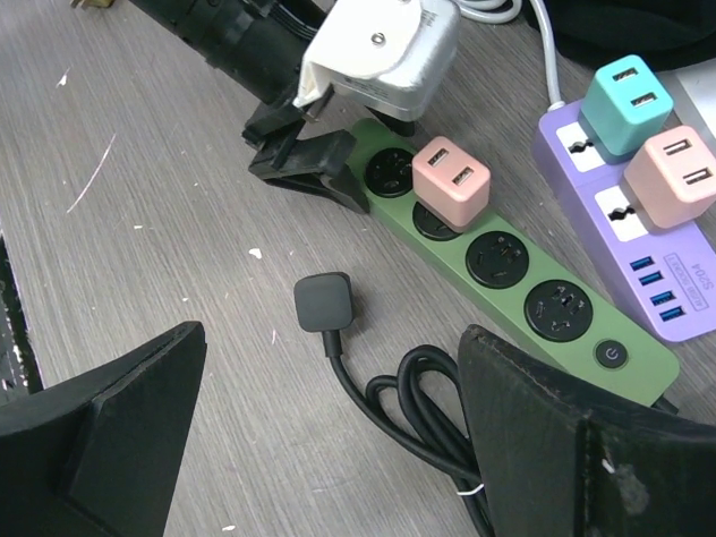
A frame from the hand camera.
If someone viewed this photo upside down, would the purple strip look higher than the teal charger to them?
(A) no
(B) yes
B
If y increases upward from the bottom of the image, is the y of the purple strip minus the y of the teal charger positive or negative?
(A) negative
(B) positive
A
